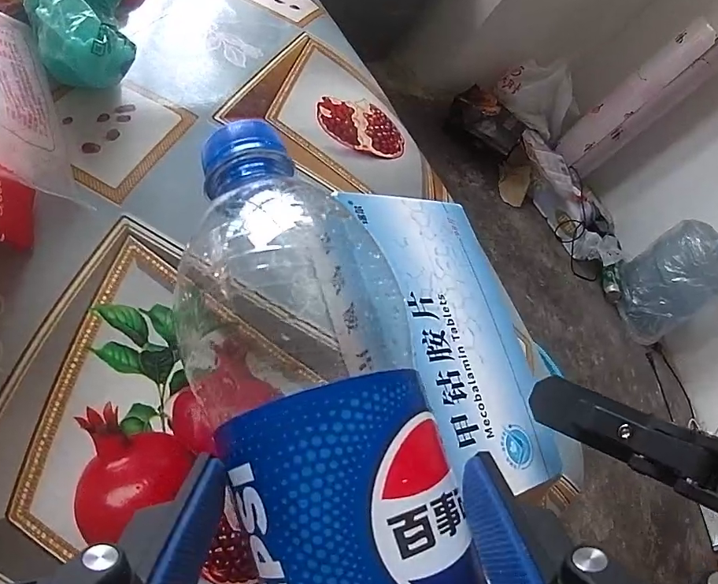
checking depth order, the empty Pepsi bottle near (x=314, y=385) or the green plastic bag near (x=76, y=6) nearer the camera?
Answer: The closer one is the empty Pepsi bottle.
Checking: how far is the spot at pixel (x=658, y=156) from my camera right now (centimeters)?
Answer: That's 138.1 centimeters.
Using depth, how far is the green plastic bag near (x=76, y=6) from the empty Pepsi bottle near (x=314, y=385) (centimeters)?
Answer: My estimate is 17.9 centimeters.
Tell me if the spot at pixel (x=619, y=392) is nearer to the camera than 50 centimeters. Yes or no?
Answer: No
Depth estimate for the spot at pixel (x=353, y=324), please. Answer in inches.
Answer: Roughly 4.6 inches from the viewpoint.
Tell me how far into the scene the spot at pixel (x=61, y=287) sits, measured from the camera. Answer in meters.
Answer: Somewhere near 0.144 meters.
